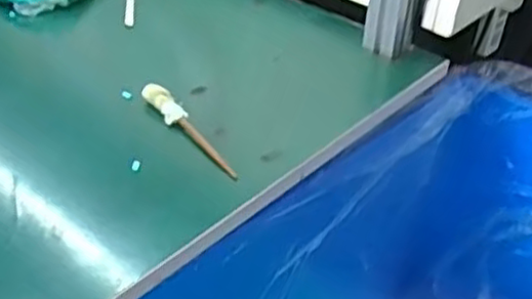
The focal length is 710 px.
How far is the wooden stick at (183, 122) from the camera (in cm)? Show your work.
Endpoints: (146, 85), (234, 181)
Real size ≈ 13.4 cm
Size in pixels = √((234 − 146)² + (181 − 85)²) = 130 px
Distance from the camera = focal length × real size ÷ size in pixels = 710 × 13.4 ÷ 130 = 73.2 cm
